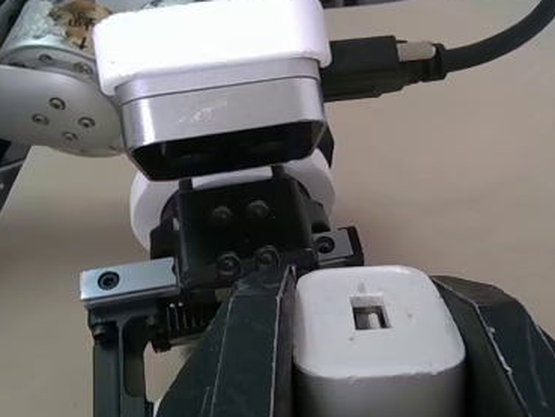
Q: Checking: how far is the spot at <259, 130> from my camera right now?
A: Roughly 127 mm.
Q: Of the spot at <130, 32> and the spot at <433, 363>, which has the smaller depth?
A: That's the spot at <433, 363>.
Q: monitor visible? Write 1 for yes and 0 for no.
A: 0
